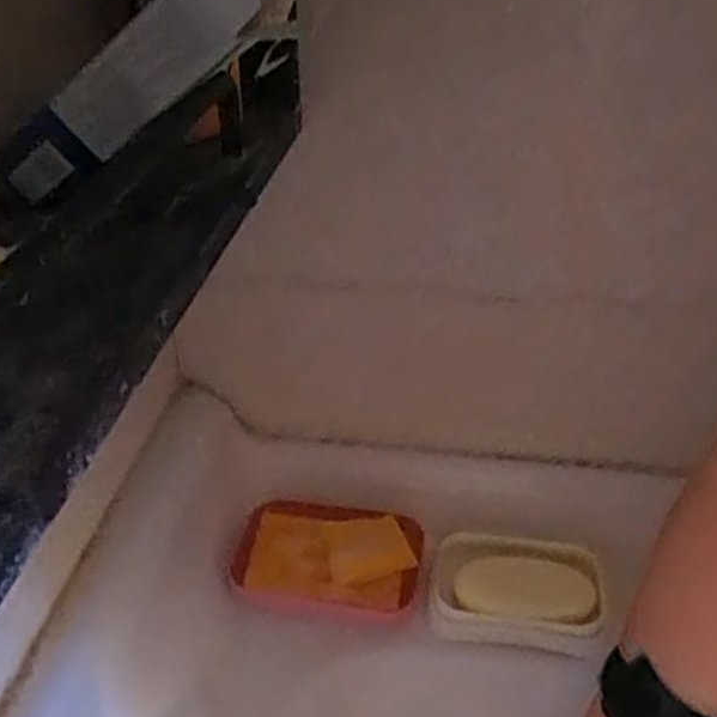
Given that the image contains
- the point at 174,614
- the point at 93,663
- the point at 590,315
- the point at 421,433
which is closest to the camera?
the point at 93,663

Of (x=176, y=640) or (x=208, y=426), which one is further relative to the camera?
(x=208, y=426)

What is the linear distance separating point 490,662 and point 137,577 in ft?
0.78

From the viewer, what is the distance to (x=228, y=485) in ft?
1.98

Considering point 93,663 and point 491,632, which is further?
point 491,632

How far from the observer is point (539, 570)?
0.57 m

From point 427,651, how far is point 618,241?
0.980ft

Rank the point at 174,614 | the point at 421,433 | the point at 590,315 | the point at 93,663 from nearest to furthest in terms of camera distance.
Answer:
the point at 93,663
the point at 174,614
the point at 590,315
the point at 421,433

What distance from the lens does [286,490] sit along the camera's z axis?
2.025 ft

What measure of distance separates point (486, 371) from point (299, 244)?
0.17 m

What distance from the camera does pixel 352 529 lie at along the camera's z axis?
1.941 feet

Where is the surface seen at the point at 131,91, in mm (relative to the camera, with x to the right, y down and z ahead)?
(-86, -101, 318)

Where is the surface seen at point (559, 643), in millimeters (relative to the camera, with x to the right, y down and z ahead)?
(132, 187, 543)

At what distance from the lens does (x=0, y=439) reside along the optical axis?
9.35 inches

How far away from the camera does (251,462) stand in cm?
62.6

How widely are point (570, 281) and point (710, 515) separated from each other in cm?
21.1

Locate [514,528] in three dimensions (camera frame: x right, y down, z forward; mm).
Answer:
(113, 123, 600)

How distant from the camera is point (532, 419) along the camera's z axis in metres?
0.63

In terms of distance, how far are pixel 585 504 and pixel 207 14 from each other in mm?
432

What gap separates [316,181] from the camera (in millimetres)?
553

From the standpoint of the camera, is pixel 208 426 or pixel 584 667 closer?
pixel 584 667

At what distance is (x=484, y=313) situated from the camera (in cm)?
59.8

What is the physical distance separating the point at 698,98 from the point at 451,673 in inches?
15.42
